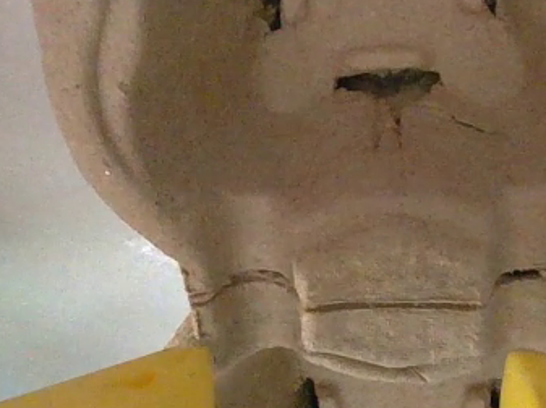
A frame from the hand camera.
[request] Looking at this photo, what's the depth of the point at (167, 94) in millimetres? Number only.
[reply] 112
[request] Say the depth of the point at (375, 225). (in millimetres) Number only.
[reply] 103
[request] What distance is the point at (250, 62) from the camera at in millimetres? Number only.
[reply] 131
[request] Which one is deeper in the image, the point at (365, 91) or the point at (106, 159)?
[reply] point at (365, 91)
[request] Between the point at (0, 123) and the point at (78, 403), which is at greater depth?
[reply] point at (0, 123)
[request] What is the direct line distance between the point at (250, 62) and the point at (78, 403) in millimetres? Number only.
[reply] 76
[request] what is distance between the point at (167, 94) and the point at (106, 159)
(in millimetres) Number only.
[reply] 16
